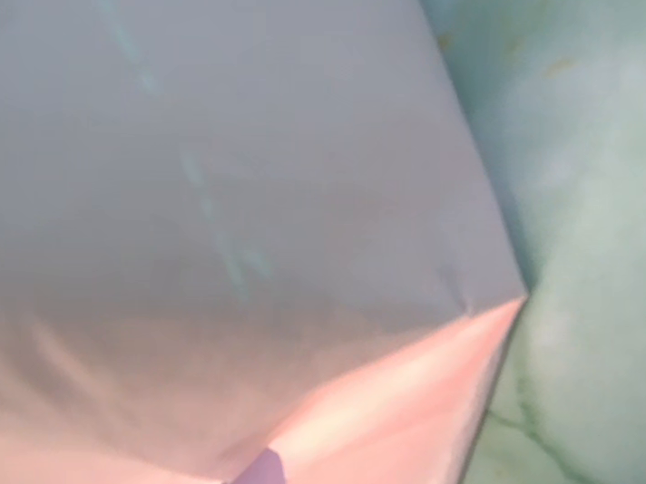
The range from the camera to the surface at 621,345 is 6.7 centimetres.
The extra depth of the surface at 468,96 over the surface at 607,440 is 2.1 centimetres.
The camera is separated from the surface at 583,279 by 7.1 centimetres.
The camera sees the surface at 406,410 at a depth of 8.3 centimetres.
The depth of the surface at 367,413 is 8.6 centimetres.
